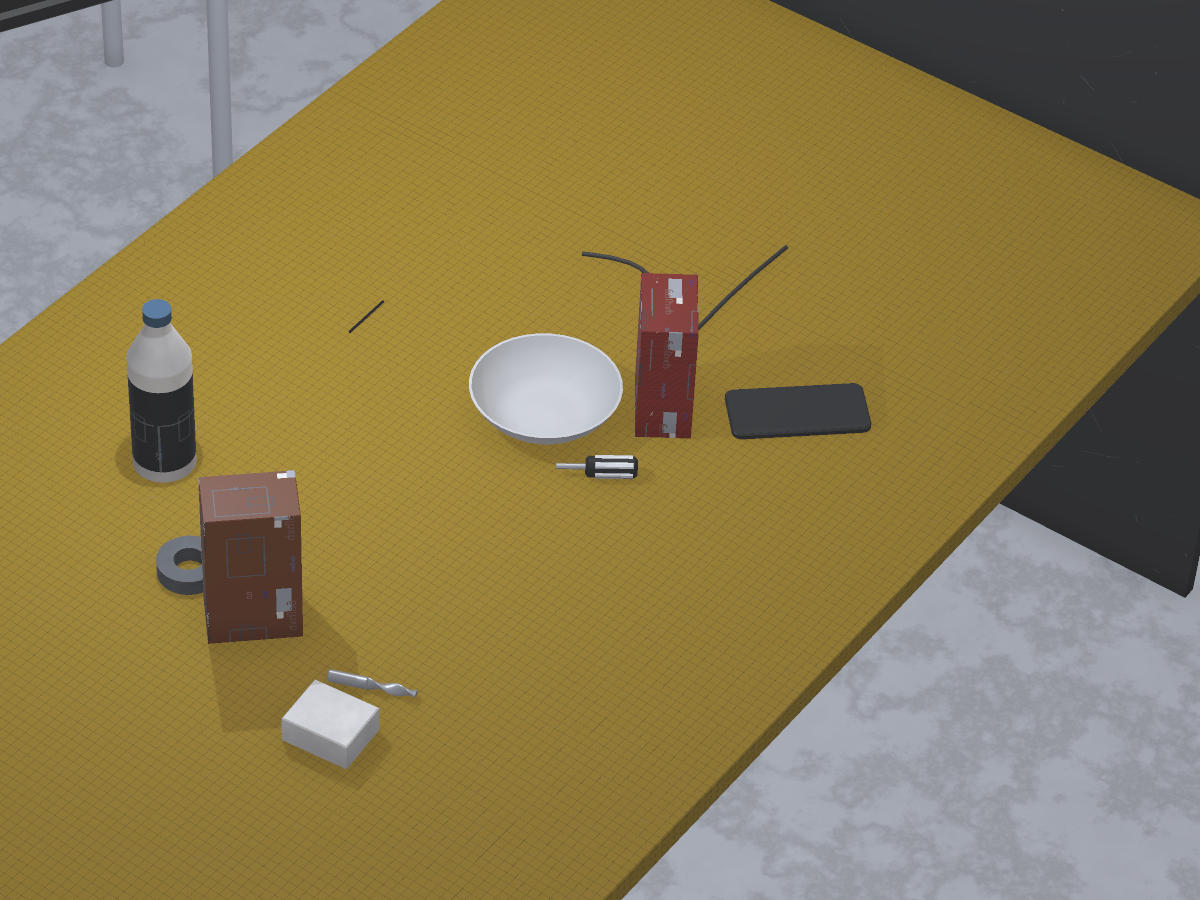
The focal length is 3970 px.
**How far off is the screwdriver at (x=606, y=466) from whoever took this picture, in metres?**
4.23 meters

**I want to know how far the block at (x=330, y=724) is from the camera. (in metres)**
3.93 meters

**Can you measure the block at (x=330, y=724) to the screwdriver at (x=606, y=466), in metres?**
0.48 meters

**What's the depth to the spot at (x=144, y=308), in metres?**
4.09 meters

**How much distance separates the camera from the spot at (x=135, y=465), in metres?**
4.22 meters

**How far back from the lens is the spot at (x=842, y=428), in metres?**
4.30 meters

